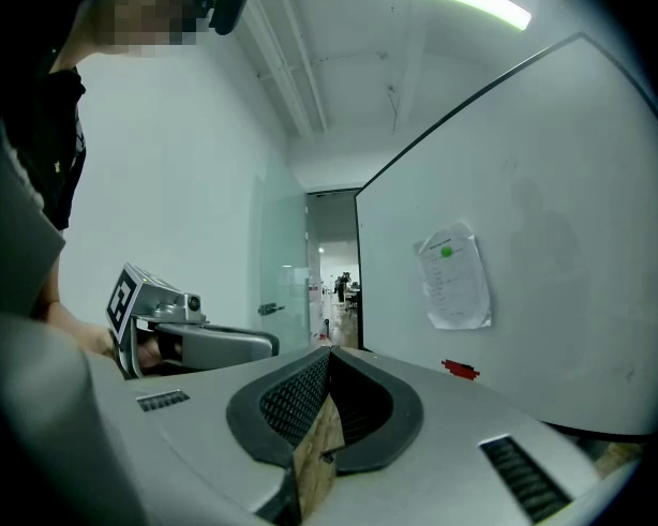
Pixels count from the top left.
* **line length the surface at (252, 287) to the lit corridor at (334, 275) (feet):** 6.5
* **front-most of the lit corridor at (334, 275), the surface at (325, 163):** surface at (325, 163)
* **the surface at (323, 155) or the surface at (258, 131) farther away:** surface at (323, 155)
* **distance camera to the surface at (264, 223) (feet):** 3.7
* **range to the surface at (252, 287) (feet):** 4.2
* **depth difference (the surface at (295, 256) farther than the surface at (245, 311)) (feet):** 1.4
* **est. distance the surface at (295, 256) to the surface at (264, 223) (feet):** 1.8
